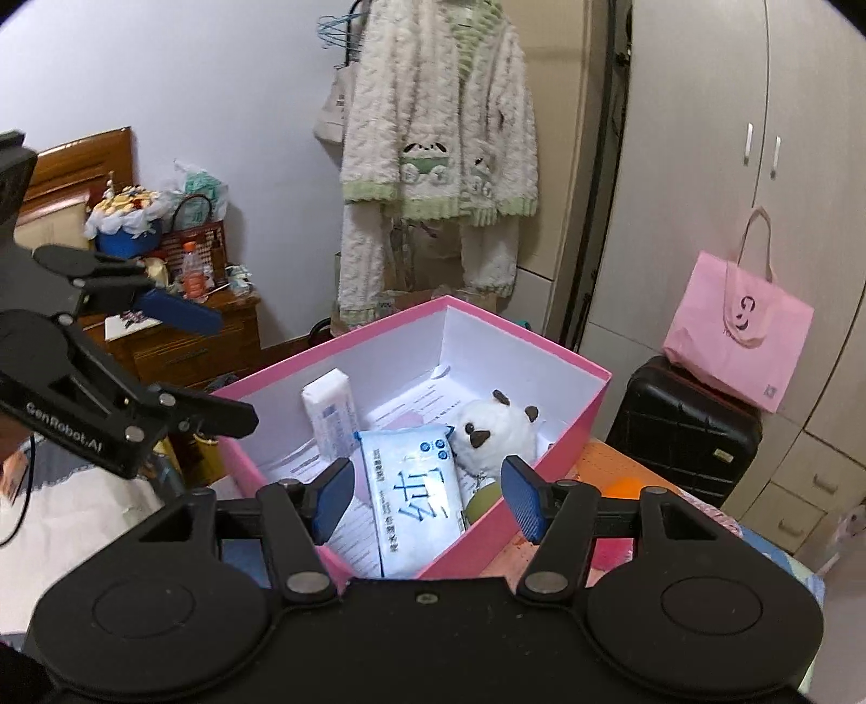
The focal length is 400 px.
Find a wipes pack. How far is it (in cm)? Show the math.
Location: (410, 465)
Edges: (372, 506), (460, 494)
Apparent size = √((460 - 372)² + (506 - 494)²) = 89 px
Physical size ≈ 6.9 cm
Depth = focal length × physical size / apparent size = 400 × 6.9 / 89 = 31.0 cm
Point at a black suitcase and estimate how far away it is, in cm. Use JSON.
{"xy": [696, 436], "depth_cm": 73.1}
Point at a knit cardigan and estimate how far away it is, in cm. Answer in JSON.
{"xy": [440, 133], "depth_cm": 83.9}
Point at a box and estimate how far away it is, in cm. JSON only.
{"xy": [437, 355], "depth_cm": 49.5}
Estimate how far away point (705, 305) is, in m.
0.733
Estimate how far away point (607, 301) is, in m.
1.003
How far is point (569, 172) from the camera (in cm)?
102.6
